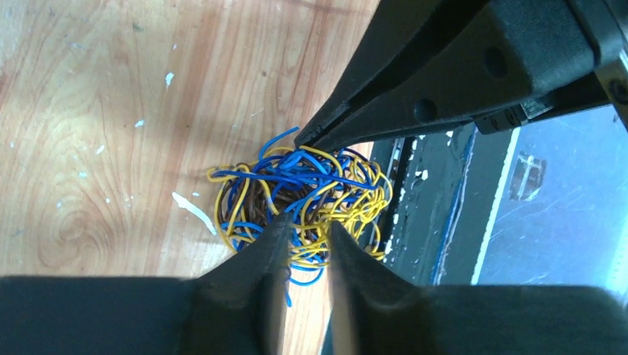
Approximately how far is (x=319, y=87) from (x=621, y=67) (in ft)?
0.52

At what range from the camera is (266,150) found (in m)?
0.20

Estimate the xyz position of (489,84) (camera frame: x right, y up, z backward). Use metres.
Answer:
(0.041, 0.022, -0.082)

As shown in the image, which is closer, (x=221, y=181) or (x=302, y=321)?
(x=221, y=181)

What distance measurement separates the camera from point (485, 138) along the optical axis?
11.86 inches

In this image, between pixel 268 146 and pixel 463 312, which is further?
pixel 268 146

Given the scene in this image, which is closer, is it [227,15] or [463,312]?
[463,312]

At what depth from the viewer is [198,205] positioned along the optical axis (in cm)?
18.9

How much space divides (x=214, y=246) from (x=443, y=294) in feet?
0.57

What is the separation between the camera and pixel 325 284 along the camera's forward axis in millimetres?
245

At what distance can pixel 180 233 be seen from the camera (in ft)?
0.61

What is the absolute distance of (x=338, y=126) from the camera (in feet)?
0.47

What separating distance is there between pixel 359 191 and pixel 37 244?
0.492 feet

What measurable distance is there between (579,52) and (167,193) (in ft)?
0.57

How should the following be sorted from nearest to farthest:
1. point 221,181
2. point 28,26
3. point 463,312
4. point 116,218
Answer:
point 463,312, point 28,26, point 116,218, point 221,181

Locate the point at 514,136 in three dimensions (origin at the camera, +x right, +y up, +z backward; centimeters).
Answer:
(18.6, 3.8, -32.3)

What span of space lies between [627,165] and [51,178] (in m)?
0.63

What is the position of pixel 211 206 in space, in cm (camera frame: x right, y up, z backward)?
(-5.7, -1.6, -19.3)

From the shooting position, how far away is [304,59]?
0.675 feet

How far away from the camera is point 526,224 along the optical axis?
0.36 metres

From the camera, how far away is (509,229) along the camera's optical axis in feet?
1.14

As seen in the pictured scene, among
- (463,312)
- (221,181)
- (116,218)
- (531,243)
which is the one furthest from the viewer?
(531,243)

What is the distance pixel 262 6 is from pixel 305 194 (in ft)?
0.35
